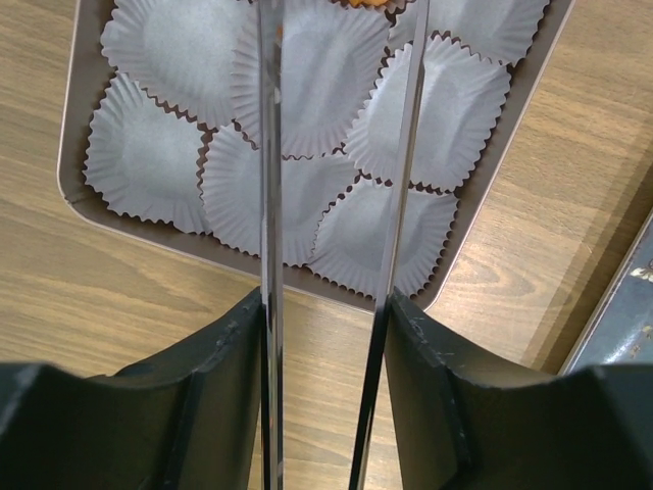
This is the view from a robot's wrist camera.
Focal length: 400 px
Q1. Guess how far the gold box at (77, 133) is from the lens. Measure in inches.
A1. The camera is 7.2 inches from the gold box at (77, 133).

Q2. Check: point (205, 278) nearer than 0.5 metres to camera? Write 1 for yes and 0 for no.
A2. 1

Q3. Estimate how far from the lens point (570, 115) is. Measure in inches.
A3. Roughly 8.5 inches.

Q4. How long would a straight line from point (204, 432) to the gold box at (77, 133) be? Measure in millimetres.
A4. Somewhere around 169 millimetres.

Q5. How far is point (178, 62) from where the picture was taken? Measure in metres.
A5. Its depth is about 0.183 metres.

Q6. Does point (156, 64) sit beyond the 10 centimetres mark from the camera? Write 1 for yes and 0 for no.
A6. 1

